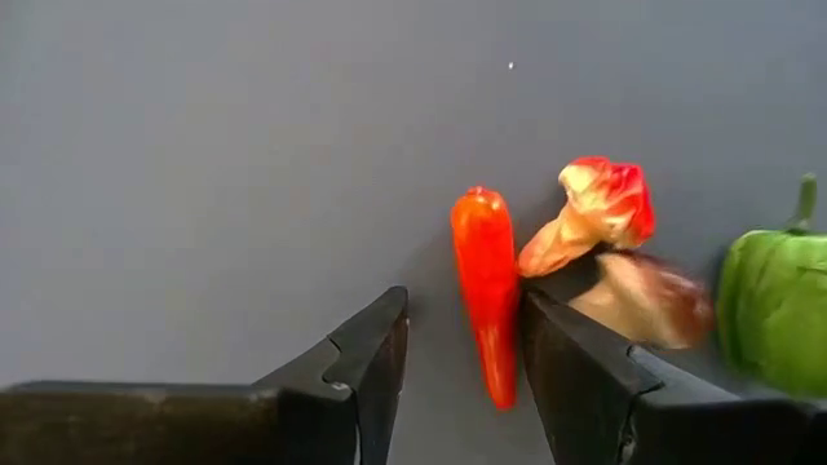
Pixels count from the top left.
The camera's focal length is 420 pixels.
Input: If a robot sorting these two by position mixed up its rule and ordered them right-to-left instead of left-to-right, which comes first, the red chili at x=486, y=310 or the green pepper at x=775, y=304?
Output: The green pepper.
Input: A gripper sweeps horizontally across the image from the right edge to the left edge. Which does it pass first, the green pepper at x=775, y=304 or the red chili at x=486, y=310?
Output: The green pepper.
